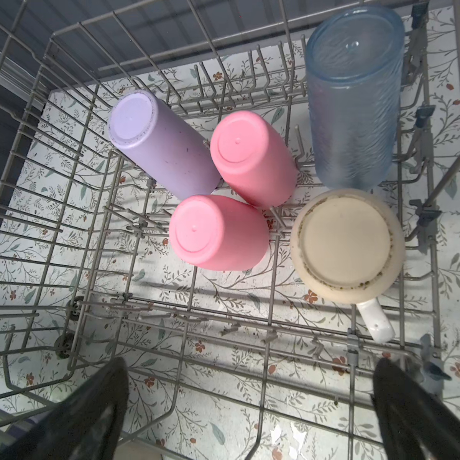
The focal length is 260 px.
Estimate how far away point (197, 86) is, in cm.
48.2
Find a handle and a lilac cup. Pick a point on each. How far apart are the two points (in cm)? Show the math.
Handle: pixel (380, 328), depth ≈ 20.3 cm
Lilac cup: pixel (160, 142), depth ≈ 25.9 cm
Gap across the image ≈ 24.6 cm
Depth gap = 25.9 − 20.3 = 5.6 cm
Distance = √(gap across the image² + depth gap²) = √(24.6² + 5.6²) = 25.2 cm
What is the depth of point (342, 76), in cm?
17.6
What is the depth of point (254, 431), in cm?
29.9
